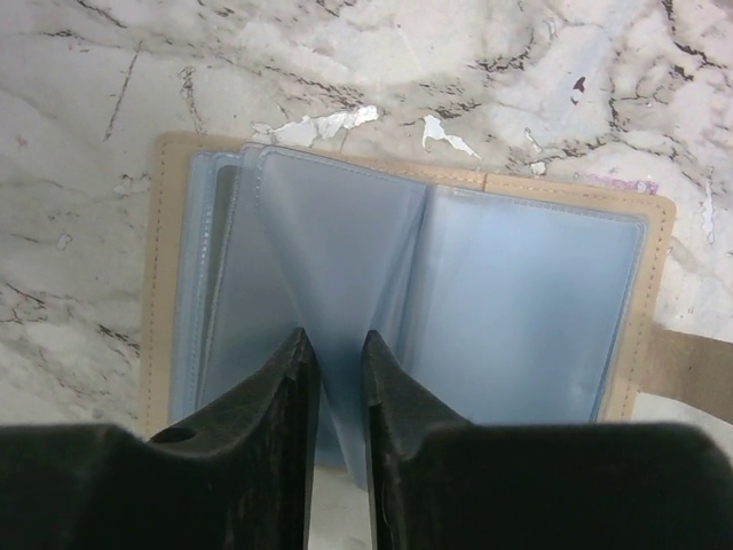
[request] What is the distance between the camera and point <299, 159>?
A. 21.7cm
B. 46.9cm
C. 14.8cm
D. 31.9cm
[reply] C.
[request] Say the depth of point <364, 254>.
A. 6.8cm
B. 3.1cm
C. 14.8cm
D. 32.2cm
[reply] C.
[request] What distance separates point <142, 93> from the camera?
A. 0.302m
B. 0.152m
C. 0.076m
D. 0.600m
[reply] B.
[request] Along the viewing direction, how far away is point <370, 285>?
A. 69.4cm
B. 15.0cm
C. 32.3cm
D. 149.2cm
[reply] B.
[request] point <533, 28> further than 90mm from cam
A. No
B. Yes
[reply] B.
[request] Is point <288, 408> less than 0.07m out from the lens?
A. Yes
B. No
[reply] B.
